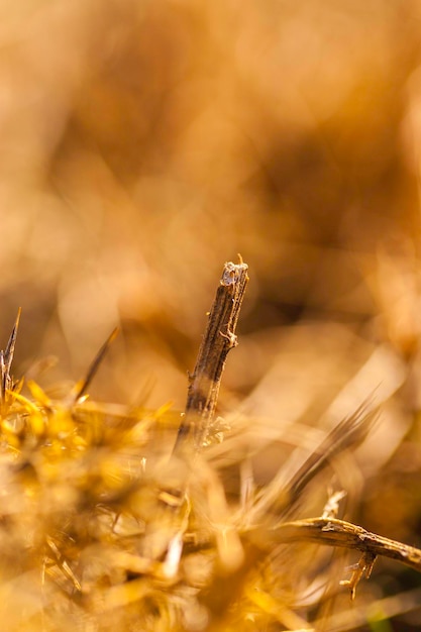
Tell me the distance between the spot at pixel (16, 467) and the broken stick at (213, 356). -> 4.6 cm
What distance is the broken stick at (213, 356) from the camera at? -> 20.0 cm
How far away from the viewer does the spot at pixel (16, 467) sit? -> 19.8 cm
camera to the spot at pixel (101, 538) distance pls -> 20.5 cm
distance from the spot at pixel (39, 424) to the spot at pixel (101, 538)? -> 2.8 cm
